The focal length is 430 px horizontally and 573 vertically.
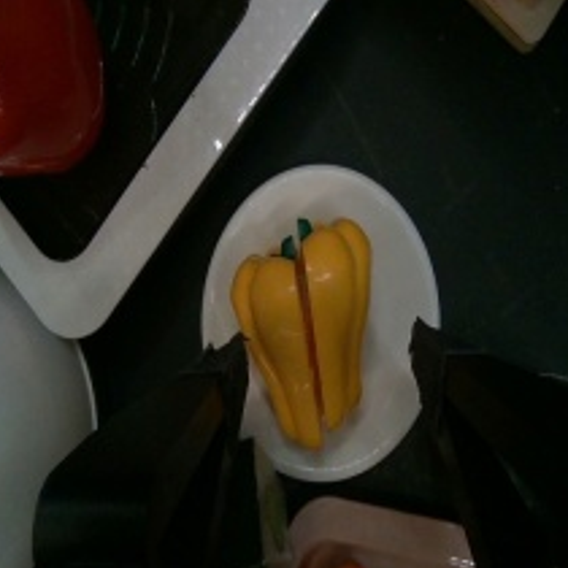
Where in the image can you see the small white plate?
[404,274]

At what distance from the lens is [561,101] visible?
0.159 meters

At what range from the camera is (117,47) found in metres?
0.154

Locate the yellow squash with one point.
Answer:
(309, 334)

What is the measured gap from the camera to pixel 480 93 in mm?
162

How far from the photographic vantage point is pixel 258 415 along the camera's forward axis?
0.161m

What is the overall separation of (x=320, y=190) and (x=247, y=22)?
49mm

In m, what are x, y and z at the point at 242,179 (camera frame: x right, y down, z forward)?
(-0.016, -0.031, 0.171)

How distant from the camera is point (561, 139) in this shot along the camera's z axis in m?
0.159

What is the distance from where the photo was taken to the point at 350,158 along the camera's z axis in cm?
16.7

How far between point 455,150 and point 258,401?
0.106 m

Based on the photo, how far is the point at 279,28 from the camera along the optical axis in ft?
0.474

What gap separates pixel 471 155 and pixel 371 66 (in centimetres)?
4.7

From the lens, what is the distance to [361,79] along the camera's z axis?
0.167m

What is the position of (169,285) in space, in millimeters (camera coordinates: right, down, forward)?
(-46, 1, 174)

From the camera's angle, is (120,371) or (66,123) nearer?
(66,123)

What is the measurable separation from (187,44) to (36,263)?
0.257 feet
